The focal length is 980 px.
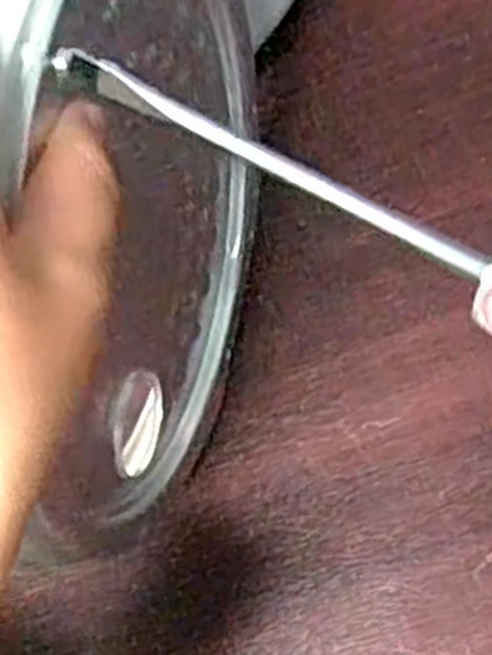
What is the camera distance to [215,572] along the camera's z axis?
368mm

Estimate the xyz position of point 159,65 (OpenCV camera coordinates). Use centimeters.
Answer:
(-2.3, -7.2, 30.0)

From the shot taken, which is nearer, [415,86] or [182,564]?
[182,564]

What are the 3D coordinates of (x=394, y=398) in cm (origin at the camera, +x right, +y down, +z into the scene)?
(5.9, 2.8, 39.2)

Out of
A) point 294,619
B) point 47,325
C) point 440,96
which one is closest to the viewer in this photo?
point 47,325

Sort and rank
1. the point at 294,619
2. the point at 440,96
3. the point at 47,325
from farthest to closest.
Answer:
1. the point at 440,96
2. the point at 294,619
3. the point at 47,325

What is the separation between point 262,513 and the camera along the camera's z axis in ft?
1.23

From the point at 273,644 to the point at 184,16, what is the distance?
214 mm

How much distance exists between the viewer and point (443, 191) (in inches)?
16.64

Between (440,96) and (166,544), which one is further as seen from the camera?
(440,96)

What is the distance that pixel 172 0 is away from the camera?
0.30m

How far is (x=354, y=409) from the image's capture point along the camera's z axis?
1.285 ft

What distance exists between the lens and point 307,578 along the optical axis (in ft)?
1.20

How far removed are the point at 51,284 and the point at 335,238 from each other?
9.24 inches

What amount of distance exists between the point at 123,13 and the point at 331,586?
0.21m

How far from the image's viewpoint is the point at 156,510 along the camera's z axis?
0.37m

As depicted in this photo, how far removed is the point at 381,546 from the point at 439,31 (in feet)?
0.76

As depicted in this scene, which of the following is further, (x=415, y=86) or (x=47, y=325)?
(x=415, y=86)

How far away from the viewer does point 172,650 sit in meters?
0.36

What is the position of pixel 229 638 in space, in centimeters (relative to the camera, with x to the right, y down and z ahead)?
(-0.7, 11.7, 35.9)

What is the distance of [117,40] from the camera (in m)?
0.27

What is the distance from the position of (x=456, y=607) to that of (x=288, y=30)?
0.850 feet

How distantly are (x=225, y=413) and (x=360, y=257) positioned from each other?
0.09 m
